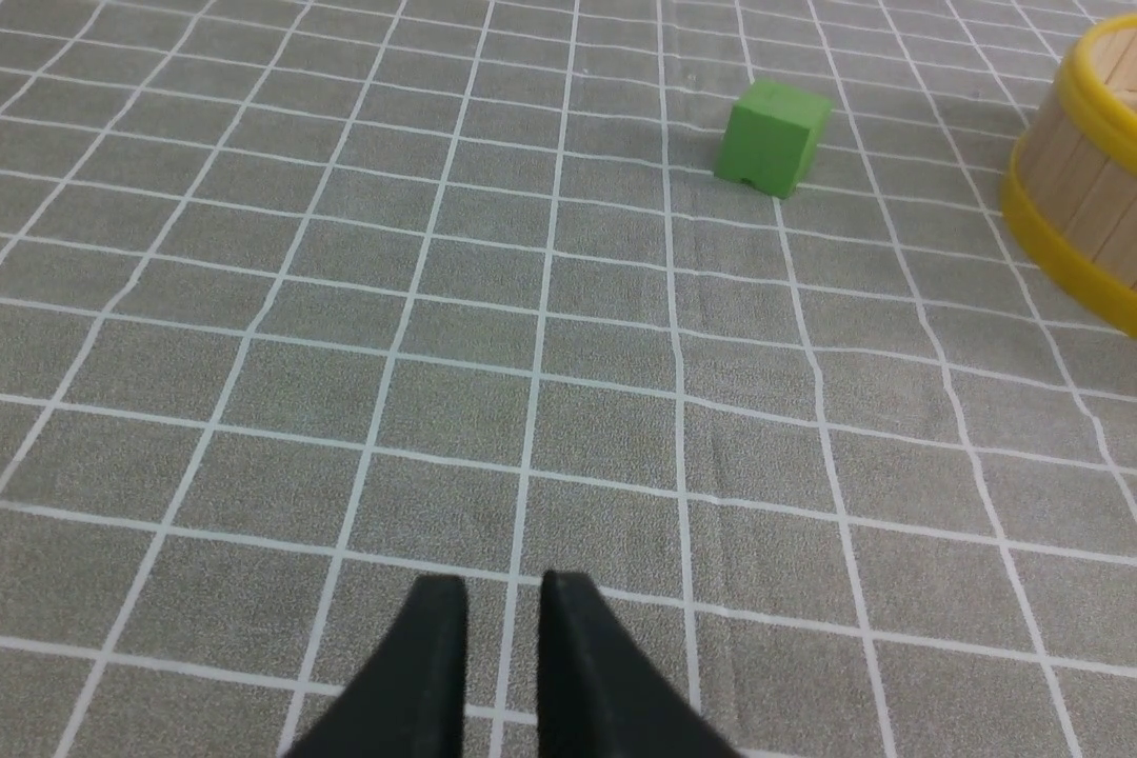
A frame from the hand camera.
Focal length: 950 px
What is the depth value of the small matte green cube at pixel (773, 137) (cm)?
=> 40.9
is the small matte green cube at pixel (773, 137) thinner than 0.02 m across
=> no
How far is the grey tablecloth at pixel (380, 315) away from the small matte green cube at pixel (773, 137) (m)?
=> 0.196
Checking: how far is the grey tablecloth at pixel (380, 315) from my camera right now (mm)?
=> 334
